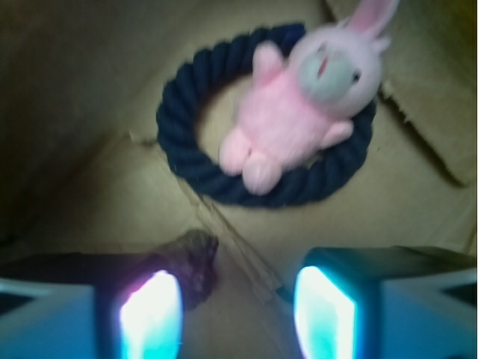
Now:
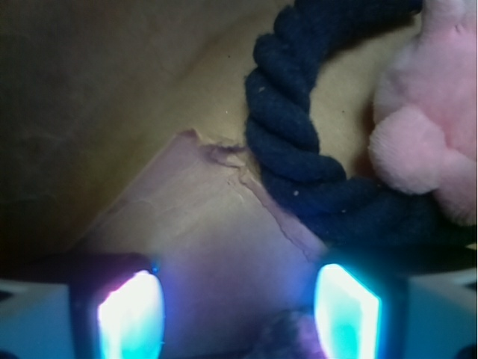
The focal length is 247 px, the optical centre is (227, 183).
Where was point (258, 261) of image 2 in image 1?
[164, 201]
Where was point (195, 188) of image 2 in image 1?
[135, 160]
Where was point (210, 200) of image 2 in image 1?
[143, 167]
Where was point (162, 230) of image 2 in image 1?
[117, 180]
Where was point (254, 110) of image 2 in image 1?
[158, 124]
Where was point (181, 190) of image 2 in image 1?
[128, 160]
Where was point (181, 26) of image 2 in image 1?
[133, 67]
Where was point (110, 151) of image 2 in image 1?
[93, 137]
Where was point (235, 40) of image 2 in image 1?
[168, 72]
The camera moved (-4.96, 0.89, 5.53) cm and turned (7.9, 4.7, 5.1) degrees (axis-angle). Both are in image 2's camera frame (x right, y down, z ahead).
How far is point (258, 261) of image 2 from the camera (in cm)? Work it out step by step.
Match in image 1: (164, 201)
Lens distortion: small
Corrected for the turn = (164, 201) rotated by (-7.9, -4.7, -5.1) degrees = (144, 243)
Parallax in x = 144 - 258 = -114 px
Pixels from centre = 144 - 227 = -83 px
Depth = (focal length × move right - pixels from centre × move ahead) / parallax = (247 × (-4.96) - (-83) × 5.53) / (-114) = (-1225.12 - (-458.99)) / (-114) = -766.13 / (-114) = 6.7 cm
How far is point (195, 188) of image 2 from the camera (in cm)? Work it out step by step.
Match in image 1: (135, 160)
Lens distortion: small
Corrected for the turn = (135, 160) rotated by (-7.9, -4.7, -5.1) degrees = (111, 203)
Parallax in x = 111 - 195 = -84 px
Pixels from centre = 111 - 227 = -116 px
Depth = (focal length × move right - pixels from centre × move ahead) / parallax = (247 × (-4.96) - (-116) × 5.53) / (-84) = (-1225.12 - (-641.48)) / (-84) = -583.64 / (-84) = 6.9 cm
